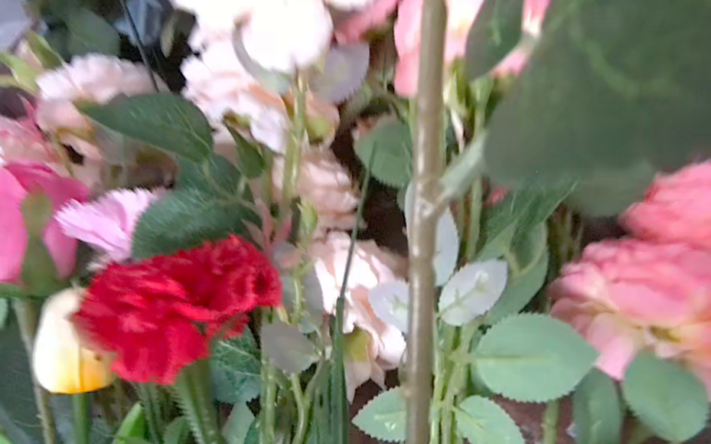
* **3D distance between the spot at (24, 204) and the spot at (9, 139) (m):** 0.089
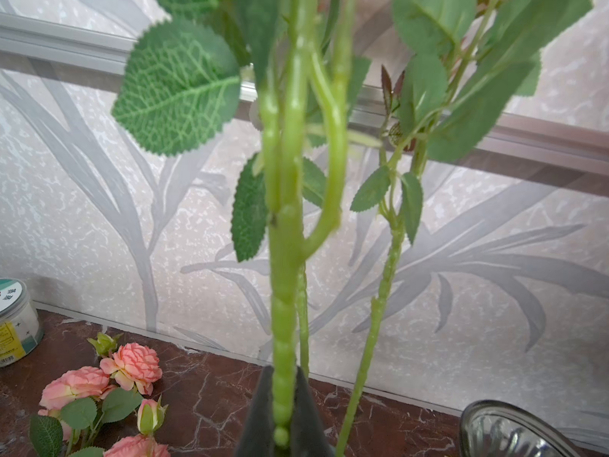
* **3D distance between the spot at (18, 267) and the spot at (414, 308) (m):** 0.653
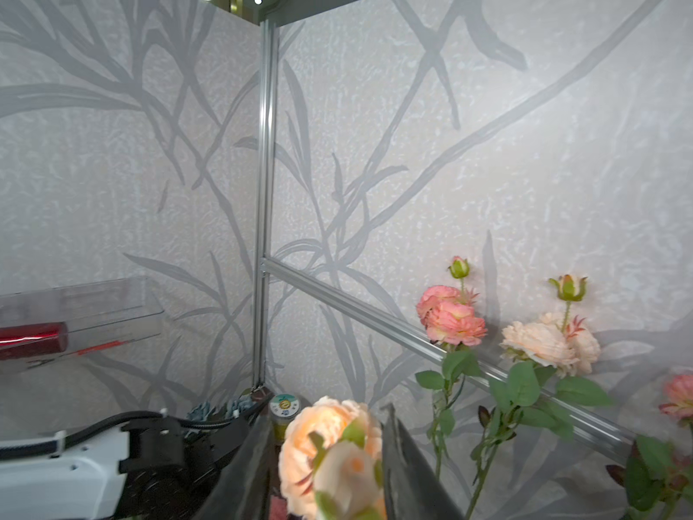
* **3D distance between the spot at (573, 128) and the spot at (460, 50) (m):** 0.195
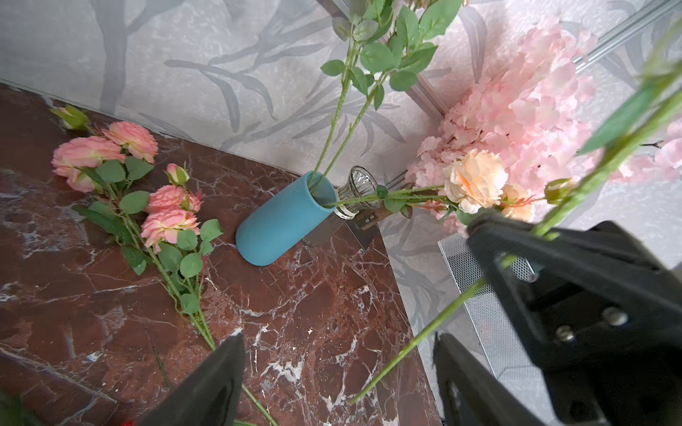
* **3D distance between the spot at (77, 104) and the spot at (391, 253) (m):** 0.897
